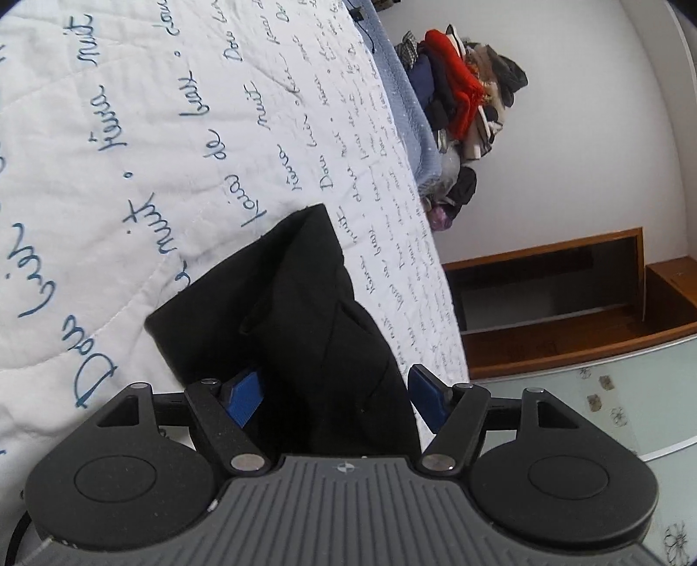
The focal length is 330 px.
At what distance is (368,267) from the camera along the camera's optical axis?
0.354 meters

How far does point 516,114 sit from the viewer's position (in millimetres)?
1976

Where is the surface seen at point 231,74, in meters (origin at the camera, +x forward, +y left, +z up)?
(0.190, 0.084, 0.164)

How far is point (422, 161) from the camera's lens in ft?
3.365

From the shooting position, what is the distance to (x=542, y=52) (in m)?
1.646

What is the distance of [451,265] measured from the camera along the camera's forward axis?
2690 mm

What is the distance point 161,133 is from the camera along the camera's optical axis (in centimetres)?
13.7

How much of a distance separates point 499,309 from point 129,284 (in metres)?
4.306

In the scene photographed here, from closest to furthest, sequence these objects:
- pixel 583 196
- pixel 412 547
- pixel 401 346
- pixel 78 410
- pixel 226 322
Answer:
pixel 412 547 < pixel 78 410 < pixel 226 322 < pixel 401 346 < pixel 583 196

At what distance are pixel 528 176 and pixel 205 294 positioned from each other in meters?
2.678

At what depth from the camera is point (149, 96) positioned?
0.129 m

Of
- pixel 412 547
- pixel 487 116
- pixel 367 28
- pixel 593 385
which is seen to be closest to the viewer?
pixel 412 547

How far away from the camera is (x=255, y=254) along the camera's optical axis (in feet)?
0.640

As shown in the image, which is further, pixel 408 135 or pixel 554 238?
pixel 554 238

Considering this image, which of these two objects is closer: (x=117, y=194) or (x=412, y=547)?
(x=412, y=547)

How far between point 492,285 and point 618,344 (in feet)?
8.922

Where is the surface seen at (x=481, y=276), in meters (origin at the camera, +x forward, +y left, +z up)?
(3.964, -1.779, 0.224)

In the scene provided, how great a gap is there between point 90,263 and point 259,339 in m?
0.082

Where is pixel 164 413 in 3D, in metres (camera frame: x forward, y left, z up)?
(0.088, 0.058, -0.039)

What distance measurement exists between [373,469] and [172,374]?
11.0 centimetres

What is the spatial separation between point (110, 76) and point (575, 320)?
10.883 ft

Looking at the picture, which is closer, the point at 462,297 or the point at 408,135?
the point at 408,135

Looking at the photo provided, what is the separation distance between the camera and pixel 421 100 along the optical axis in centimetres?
152.1
